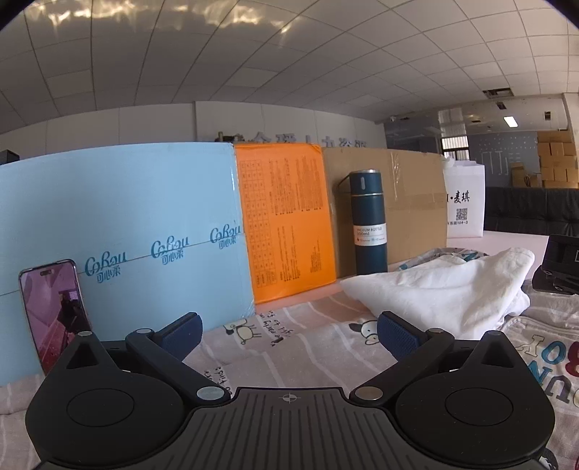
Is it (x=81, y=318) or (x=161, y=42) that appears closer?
(x=81, y=318)

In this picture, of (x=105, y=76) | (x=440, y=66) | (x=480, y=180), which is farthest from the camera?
(x=440, y=66)

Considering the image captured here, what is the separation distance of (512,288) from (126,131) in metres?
4.210

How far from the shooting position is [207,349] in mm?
307

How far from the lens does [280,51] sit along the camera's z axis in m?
2.478

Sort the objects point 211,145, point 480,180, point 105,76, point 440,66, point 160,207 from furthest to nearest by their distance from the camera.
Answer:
point 440,66 → point 105,76 → point 480,180 → point 211,145 → point 160,207

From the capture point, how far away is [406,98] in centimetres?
404.1

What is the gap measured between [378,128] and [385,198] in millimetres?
6072

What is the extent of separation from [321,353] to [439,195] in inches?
24.19

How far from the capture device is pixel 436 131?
4980mm

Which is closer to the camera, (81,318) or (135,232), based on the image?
(81,318)

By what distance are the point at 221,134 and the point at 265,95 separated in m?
0.958

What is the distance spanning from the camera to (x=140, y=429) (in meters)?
0.042

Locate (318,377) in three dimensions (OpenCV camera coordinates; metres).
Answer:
(0.026, 0.124, 0.239)

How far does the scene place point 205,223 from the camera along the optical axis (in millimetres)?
353

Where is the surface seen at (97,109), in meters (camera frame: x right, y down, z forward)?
(-2.745, -1.978, 2.712)

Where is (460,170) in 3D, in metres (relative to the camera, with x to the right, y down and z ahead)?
(0.546, -0.252, 0.723)

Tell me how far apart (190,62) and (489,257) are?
3290mm

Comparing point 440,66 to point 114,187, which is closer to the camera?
point 114,187

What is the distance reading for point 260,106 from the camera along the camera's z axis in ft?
13.522

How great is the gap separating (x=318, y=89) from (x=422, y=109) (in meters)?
2.451

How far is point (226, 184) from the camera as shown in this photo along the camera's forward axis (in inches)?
14.79

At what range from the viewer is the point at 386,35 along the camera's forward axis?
2.122 m
